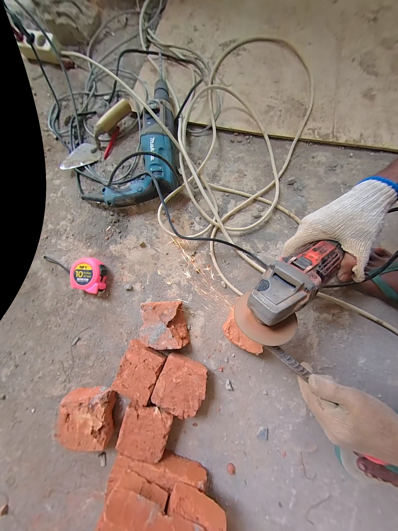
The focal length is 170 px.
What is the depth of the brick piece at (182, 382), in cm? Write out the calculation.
Endpoints: (196, 360), (171, 414)
Physical span: about 13.7 cm
Span in the image = sqrt((196 - 171)^2 + (414 - 360)^2) = 60 px
Depth = focal length * physical span / span in the image = 170 * 13.7 / 60 = 38.8 cm
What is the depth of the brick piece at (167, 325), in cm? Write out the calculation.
Endpoints: (138, 333), (188, 333)
Physical span: about 12.3 cm
Span in the image = 188 - 138 = 50 px
Depth = focal length * physical span / span in the image = 170 * 12.3 / 50 = 41.8 cm
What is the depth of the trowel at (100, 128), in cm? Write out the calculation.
Endpoints: (126, 100), (66, 170)
Physical span: about 27.8 cm
Span in the image = sqrt((126 - 66)^2 + (170 - 100)^2) = 92 px
Depth = focal length * physical span / span in the image = 170 * 27.8 / 92 = 51.4 cm
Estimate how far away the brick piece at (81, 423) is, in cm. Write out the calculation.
Endpoints: (85, 387), (85, 451)
Physical span: about 14.9 cm
Span in the image = 451 - 387 = 64 px
Depth = focal length * physical span / span in the image = 170 * 14.9 / 64 = 39.6 cm
